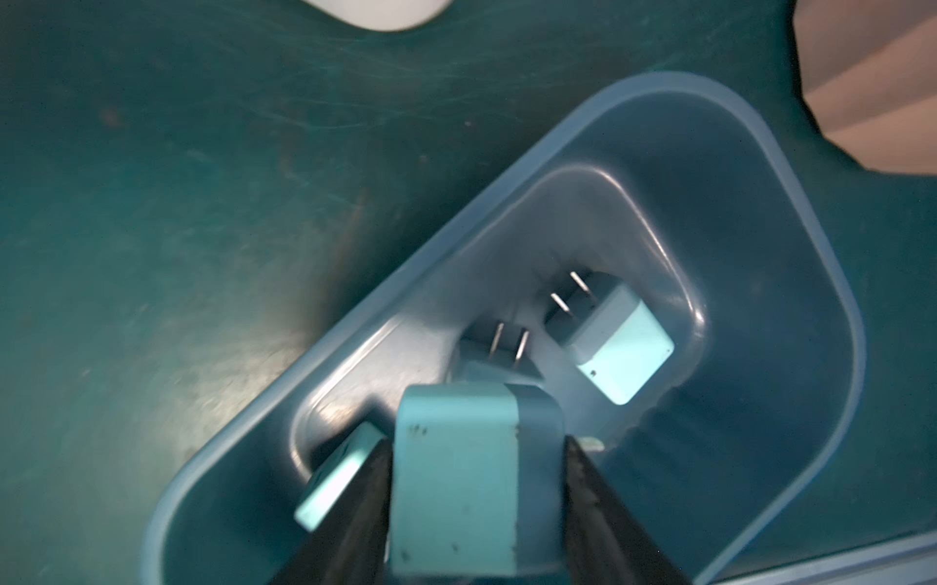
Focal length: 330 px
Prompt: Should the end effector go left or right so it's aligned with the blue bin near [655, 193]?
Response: Pretty sure it's right.

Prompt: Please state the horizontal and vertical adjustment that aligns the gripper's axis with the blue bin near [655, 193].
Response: It's 8.7 cm right and 5.0 cm up in the gripper's frame.

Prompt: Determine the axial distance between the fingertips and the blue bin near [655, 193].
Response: Roughly 10.2 cm ahead of the tips.

